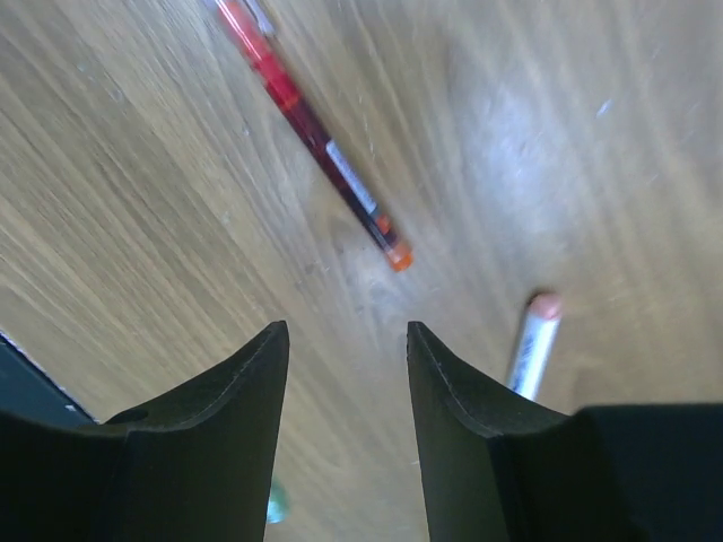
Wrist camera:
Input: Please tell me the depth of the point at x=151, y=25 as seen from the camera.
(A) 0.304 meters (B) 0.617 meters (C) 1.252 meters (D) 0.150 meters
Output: D
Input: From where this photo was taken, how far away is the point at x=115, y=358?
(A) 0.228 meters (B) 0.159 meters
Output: A
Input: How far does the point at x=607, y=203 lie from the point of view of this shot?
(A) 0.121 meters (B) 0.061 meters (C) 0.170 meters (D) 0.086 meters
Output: C
